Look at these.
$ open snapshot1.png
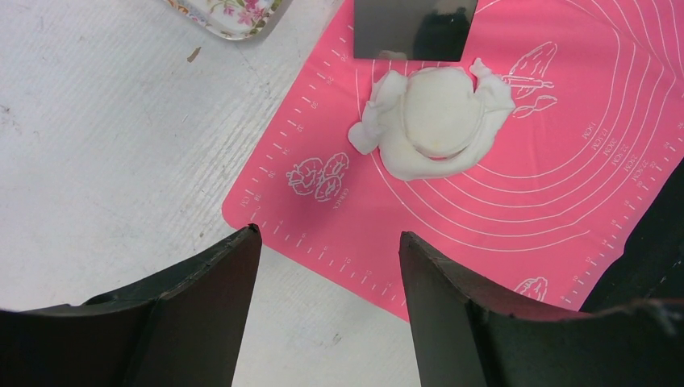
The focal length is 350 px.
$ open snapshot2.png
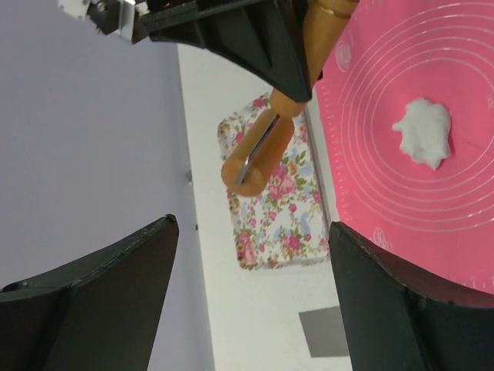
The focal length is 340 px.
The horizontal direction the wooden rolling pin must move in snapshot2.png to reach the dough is right.
